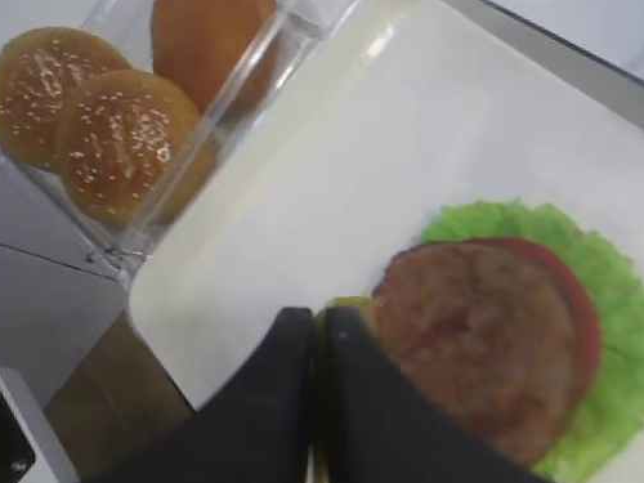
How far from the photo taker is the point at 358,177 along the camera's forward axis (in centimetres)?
34.0

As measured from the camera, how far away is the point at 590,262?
0.260 m

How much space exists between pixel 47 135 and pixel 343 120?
182mm

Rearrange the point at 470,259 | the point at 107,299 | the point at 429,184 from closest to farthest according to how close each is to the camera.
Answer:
the point at 470,259 < the point at 429,184 < the point at 107,299

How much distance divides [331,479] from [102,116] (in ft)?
0.997

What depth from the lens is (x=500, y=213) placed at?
28.4cm

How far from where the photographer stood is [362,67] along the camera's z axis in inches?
14.02

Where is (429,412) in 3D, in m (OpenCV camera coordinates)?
(0.014, 0.021, 0.080)

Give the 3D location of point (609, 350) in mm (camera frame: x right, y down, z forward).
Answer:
(112, 43, 249)

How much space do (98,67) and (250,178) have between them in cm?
12.1

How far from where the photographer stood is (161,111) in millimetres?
360

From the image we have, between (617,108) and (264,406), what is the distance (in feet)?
0.870

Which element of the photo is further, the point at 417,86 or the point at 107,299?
the point at 107,299

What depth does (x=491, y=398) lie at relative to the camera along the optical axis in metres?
0.243

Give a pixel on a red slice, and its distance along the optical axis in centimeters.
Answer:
(578,309), 24.5 centimeters

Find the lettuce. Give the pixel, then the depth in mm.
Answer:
(621,321), 250 mm

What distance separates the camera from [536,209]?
0.276m

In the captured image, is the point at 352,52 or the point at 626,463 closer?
the point at 626,463

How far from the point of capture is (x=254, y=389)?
0.281ft

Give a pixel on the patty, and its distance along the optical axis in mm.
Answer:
[473,341], 252 mm
